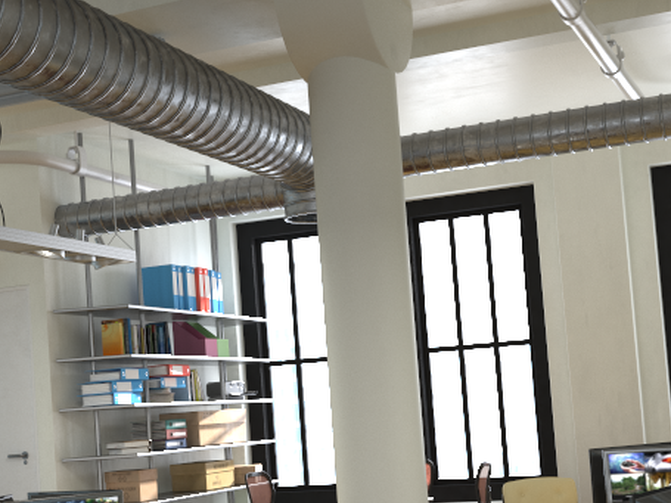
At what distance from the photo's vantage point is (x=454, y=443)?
803 inches

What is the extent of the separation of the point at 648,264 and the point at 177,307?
4.73 metres

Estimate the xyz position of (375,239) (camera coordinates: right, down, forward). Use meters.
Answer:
(0.22, -0.06, 7.48)

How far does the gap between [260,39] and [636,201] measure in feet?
20.1

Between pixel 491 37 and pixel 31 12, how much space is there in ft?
15.5

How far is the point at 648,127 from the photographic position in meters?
9.50

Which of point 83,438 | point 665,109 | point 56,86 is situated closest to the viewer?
point 56,86

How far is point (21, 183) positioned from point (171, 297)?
1.96m

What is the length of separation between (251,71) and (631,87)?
2.95 m

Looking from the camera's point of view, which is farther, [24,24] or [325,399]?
[325,399]

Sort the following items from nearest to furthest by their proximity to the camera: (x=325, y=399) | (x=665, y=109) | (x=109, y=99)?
1. (x=109, y=99)
2. (x=665, y=109)
3. (x=325, y=399)

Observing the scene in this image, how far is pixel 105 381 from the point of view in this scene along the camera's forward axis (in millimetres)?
11679

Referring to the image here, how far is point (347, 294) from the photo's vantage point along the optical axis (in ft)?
24.5

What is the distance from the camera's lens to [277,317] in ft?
67.3

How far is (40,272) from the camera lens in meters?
11.6

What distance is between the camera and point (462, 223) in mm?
20795

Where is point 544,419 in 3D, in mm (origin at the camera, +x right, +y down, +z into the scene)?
(2172, 1767, 13837)

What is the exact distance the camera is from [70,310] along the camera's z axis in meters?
11.6

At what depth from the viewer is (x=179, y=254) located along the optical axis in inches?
559

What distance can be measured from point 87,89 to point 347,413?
7.74 feet

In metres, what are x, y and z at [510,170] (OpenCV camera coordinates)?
(1.82, -0.84, 14.01)

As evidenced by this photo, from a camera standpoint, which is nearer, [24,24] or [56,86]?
[24,24]

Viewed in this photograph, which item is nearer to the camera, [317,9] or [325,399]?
[317,9]
